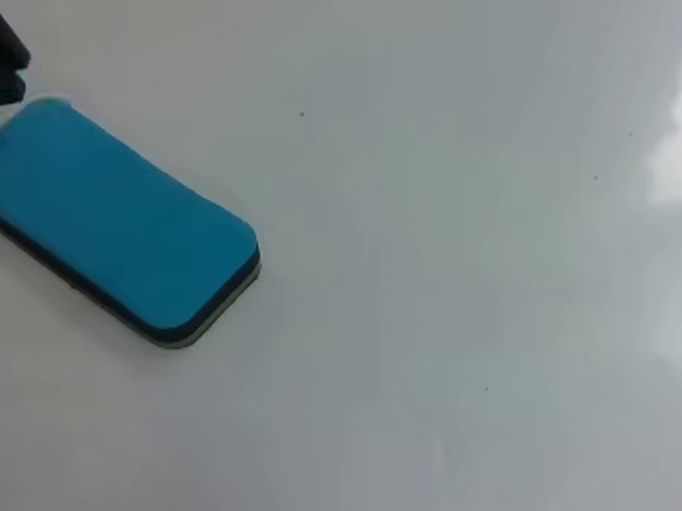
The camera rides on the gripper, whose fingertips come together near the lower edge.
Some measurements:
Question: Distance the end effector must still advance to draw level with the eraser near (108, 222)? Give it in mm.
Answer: 262

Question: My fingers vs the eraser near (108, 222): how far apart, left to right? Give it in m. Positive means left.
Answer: 0.114

